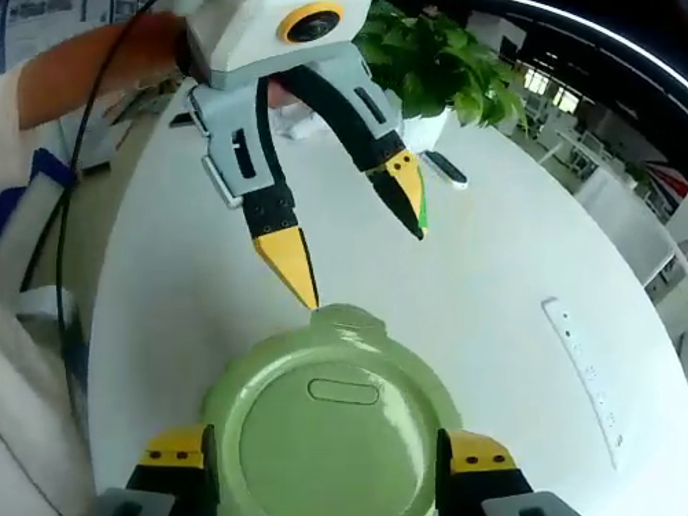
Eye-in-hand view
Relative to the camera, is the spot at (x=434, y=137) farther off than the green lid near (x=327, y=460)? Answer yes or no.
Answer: Yes.
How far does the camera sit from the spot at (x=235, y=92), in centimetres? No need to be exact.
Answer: 12 centimetres.
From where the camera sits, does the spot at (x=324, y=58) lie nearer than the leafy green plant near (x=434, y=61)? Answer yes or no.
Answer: Yes.
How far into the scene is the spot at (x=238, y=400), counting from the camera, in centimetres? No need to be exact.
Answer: 14 centimetres.
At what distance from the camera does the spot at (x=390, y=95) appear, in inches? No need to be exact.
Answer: 19 inches.
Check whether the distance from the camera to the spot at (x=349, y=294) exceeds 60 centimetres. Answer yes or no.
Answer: No.
